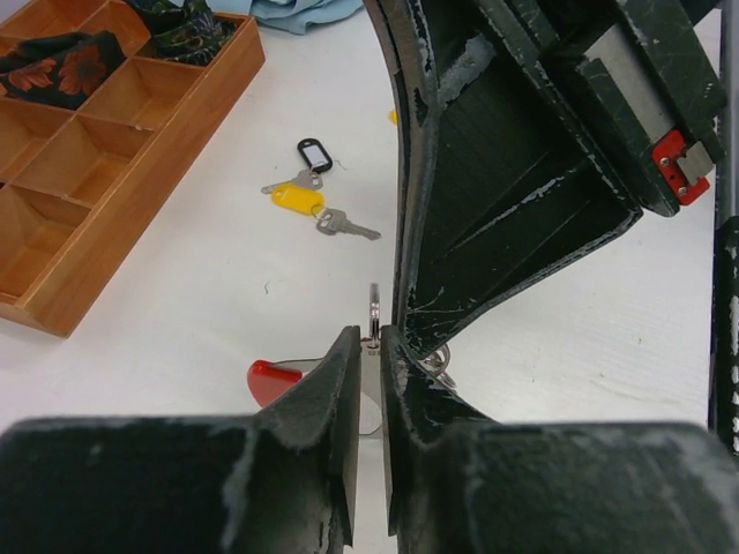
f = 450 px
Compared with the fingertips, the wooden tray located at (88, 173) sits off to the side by 25.5 centimeters to the left.
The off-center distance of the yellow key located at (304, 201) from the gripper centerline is 5.6 centimeters to the left.
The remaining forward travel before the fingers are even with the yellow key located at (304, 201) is 20.8 centimeters.
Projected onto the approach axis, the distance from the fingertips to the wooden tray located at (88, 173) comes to 24.9 centimeters.
